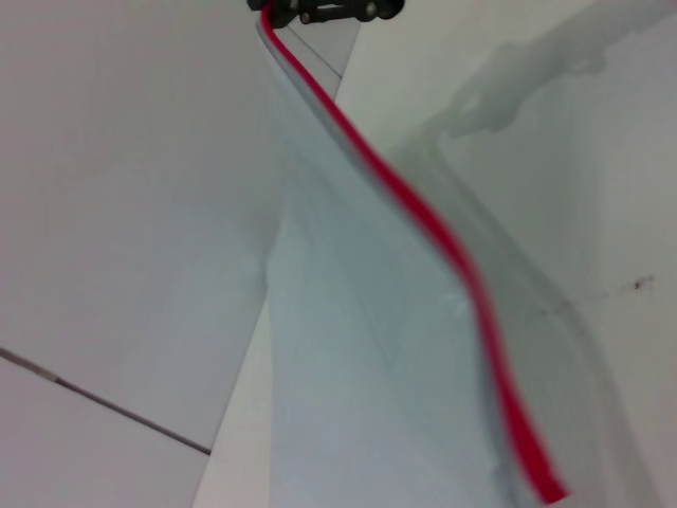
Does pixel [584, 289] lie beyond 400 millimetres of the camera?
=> No
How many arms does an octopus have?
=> An octopus has eight arms.
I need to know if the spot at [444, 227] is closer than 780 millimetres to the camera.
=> Yes
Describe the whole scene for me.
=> A thin, pale, see-through item with a red strip along one edge hangs or stands at an angle across the view. Behind it are plain whitish surfaces with a few dark seam lines, and soft shadows fall on the right side. Part of a dark mechanical object shows at the top edge.
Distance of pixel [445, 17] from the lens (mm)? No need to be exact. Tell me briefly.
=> Roughly 541 millimetres.
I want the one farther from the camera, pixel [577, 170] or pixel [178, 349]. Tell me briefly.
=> Pixel [178, 349], it's more distant.
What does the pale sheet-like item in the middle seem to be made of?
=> It seems to be made of thin, translucent plastic.
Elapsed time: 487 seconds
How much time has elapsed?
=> 487 seconds have elapsed.
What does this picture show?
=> It shows a translucent plastic item with a red edge in front of plain, light-coloured surfaces, with part of a dark object at the top.
